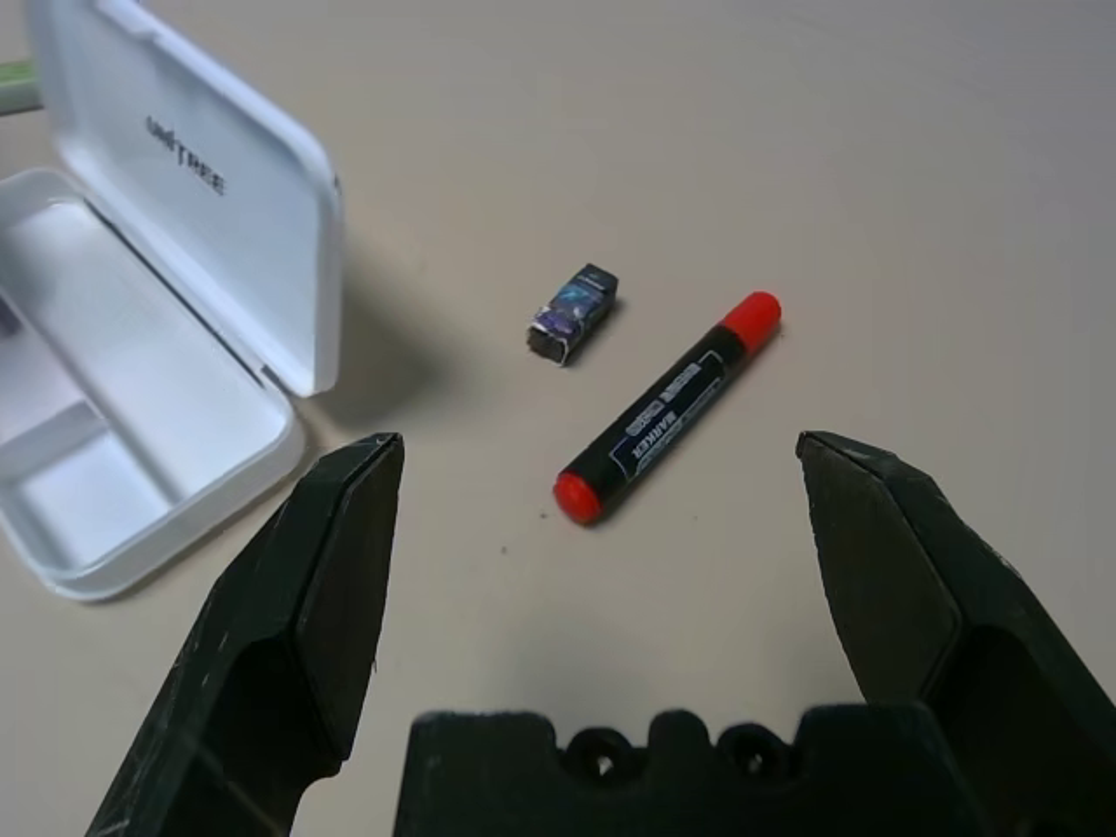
Query: Along the viewing direction, how far away is the red marker? Spell it out.
Result: Nine inches
